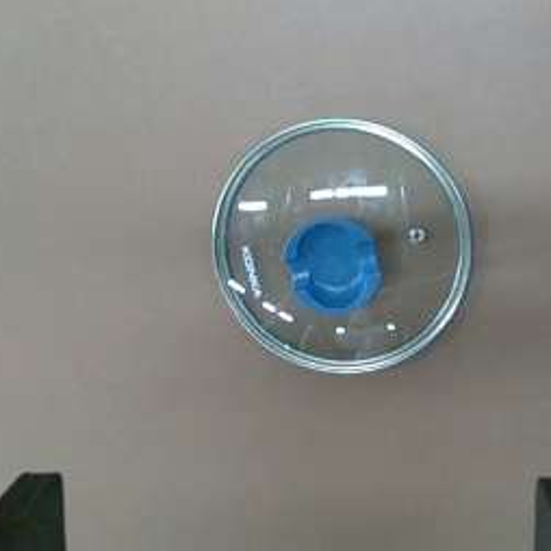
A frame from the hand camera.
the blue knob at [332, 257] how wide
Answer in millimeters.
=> Looks like 55 mm.
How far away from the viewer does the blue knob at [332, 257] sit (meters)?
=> Its depth is about 0.521 m.
